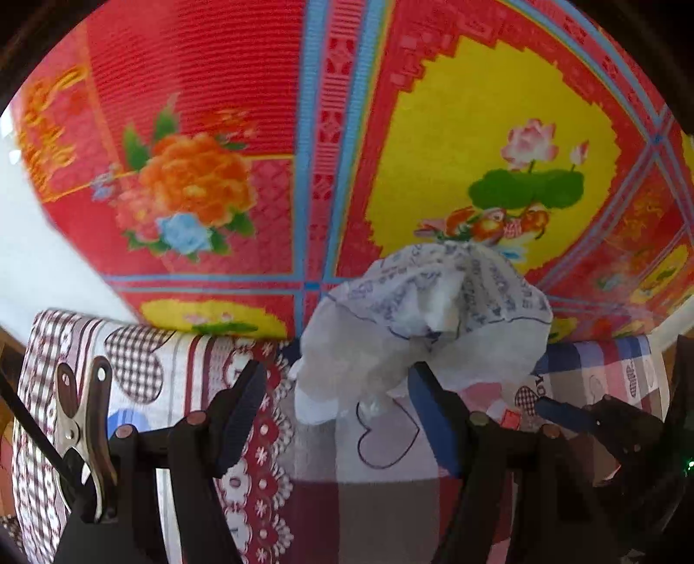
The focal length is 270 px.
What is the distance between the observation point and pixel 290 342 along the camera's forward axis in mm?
206

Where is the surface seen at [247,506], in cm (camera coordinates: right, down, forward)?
(-6.3, 14.7, 13.5)

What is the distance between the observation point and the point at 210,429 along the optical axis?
0.225ft

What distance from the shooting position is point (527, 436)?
6.2cm

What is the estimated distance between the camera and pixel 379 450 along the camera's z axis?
0.556 ft

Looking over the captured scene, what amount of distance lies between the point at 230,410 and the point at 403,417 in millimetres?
148

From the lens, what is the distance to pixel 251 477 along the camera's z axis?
14.9 centimetres

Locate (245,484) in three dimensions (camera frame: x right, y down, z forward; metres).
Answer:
(-0.064, 0.132, 0.145)

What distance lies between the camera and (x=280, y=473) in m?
0.15

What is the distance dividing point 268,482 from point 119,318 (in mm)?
186

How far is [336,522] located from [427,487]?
7.2 cm

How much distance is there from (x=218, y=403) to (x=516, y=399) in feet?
0.81

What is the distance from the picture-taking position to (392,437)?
0.17 meters

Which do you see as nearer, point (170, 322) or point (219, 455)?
point (219, 455)

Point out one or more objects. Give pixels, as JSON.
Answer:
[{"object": "white floor strip", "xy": [39, 260]}, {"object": "crumpled white plastic bag", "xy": [427, 321]}]

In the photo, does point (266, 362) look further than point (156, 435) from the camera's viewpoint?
Yes

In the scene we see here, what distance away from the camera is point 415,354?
12.9 cm
